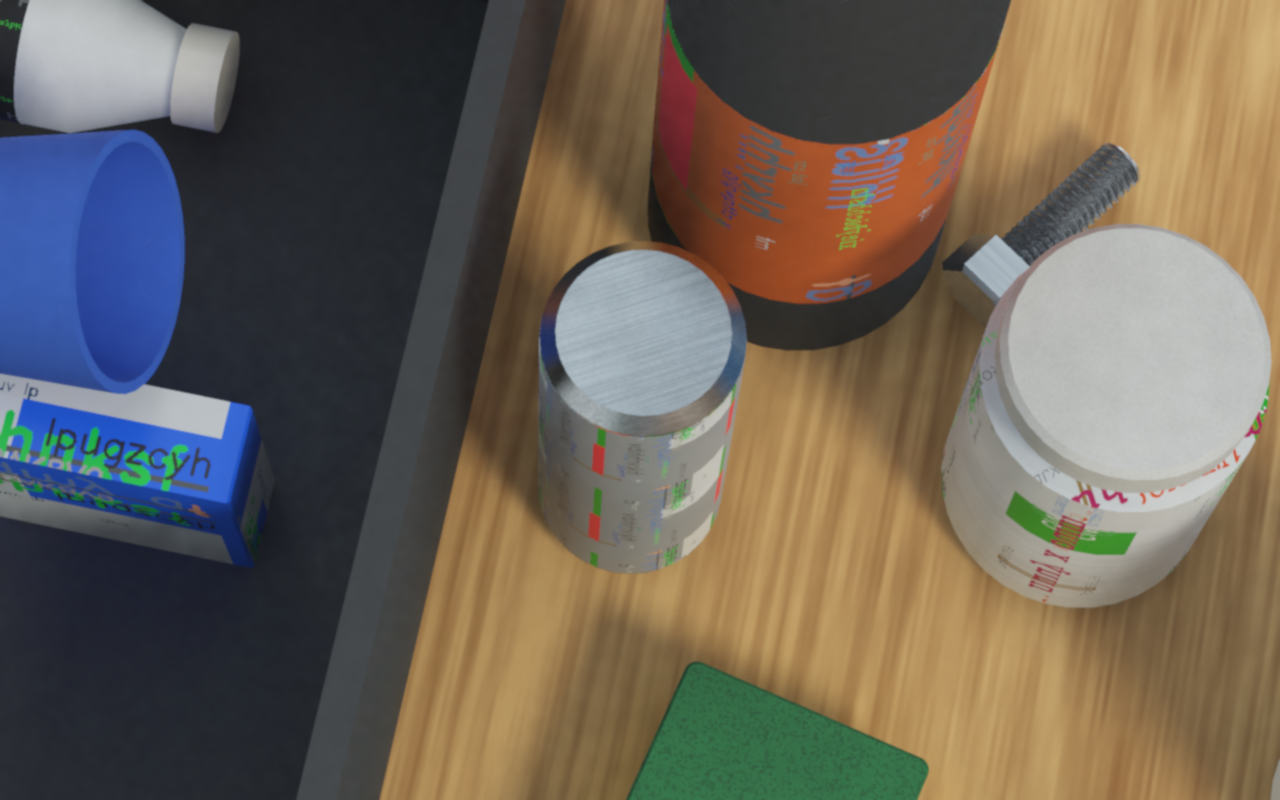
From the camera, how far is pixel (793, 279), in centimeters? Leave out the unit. 99.8
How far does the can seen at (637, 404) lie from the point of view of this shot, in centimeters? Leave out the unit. 90.5
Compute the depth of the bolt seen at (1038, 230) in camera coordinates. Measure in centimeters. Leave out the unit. 104.8
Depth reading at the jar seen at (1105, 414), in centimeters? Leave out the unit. 92.4
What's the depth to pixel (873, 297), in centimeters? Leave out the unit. 102.4
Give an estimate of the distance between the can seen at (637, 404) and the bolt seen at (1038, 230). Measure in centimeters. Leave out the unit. 19.2
